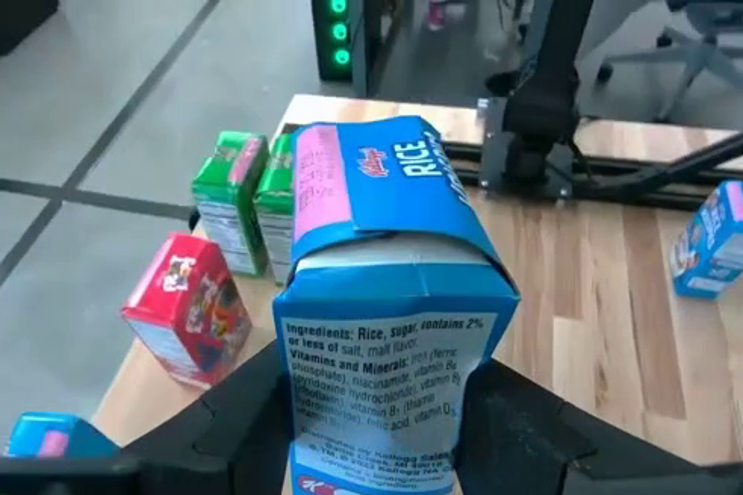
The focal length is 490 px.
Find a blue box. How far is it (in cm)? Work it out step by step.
Pixel: (388, 333)
Edge pixels: (276, 330), (504, 330)
Apparent size = 504 - 276 = 228 px
Physical size ≈ 3.8 cm
Distance from the camera = focal length * physical size / apparent size = 490 * 3.8 / 228 = 8.2 cm
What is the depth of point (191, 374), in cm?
38.2
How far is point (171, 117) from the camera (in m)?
2.298
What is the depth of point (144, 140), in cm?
221.3
